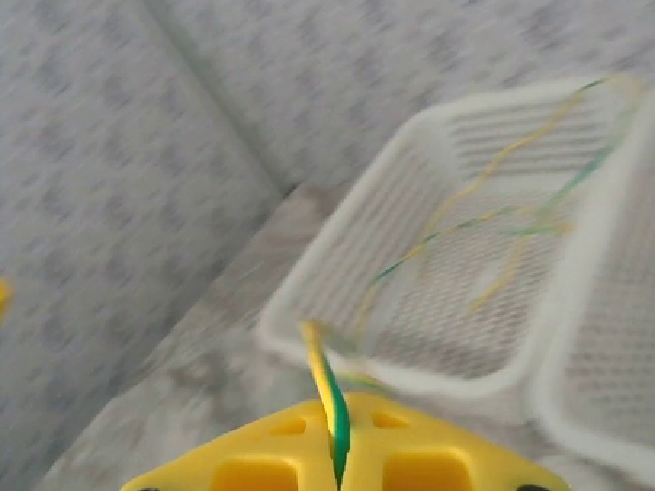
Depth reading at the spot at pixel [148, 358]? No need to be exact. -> I'd estimate 795 mm.
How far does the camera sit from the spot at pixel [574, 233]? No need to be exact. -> Maybe 401 mm.
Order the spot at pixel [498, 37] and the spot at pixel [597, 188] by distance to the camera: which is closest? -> That would be the spot at pixel [597, 188].
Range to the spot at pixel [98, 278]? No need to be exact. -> The depth is 813 mm.
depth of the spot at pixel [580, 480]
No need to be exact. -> The spot at pixel [580, 480] sits about 379 mm away.
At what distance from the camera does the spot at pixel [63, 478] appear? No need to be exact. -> 694 mm from the camera.
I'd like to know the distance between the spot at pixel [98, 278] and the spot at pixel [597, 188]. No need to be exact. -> Close to 666 mm.
